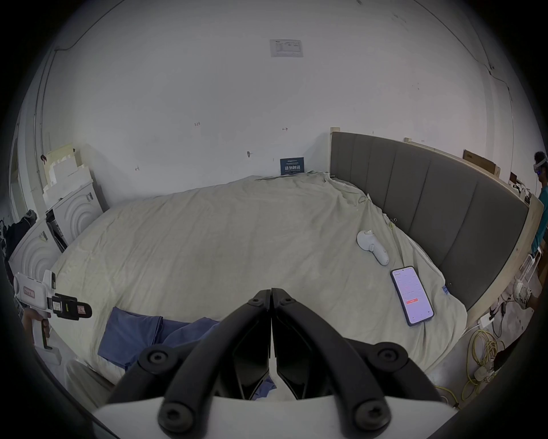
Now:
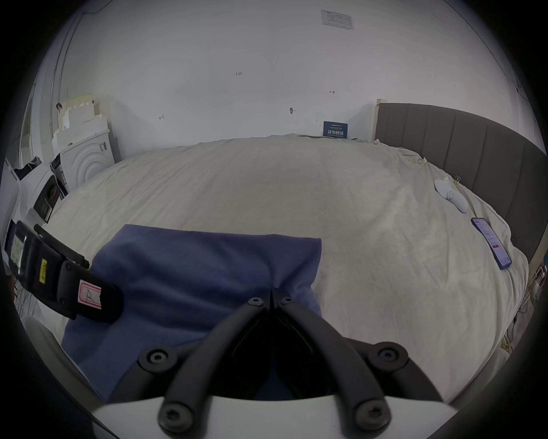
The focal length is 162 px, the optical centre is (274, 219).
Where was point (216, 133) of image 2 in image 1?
[186, 182]
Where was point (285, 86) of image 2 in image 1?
[240, 131]
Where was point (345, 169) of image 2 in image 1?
[268, 240]
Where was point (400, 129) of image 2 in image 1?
[348, 162]
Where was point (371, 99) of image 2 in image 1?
[325, 129]
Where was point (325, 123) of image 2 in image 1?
[282, 160]
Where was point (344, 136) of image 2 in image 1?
[301, 170]
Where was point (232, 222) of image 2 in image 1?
[185, 301]
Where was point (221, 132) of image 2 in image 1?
[190, 180]
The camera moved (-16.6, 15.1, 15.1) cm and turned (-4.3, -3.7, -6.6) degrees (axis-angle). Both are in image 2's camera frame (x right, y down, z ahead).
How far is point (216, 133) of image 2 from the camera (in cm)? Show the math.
In image 1: (186, 182)
Lens distortion: too large to triangulate
Estimated depth ~ 98.8 cm
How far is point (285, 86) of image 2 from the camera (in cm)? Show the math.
In image 1: (240, 131)
Lens distortion: too large to triangulate
Estimated depth ~ 81.0 cm
